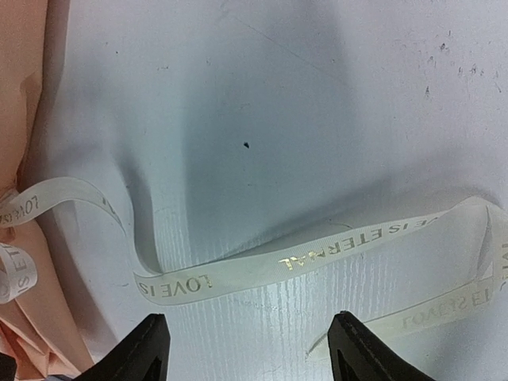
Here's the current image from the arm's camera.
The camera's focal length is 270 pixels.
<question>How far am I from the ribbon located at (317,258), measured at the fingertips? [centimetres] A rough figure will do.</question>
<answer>7</answer>
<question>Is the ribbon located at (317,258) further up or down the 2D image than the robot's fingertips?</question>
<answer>up</answer>
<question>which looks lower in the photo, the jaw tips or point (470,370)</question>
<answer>point (470,370)</answer>
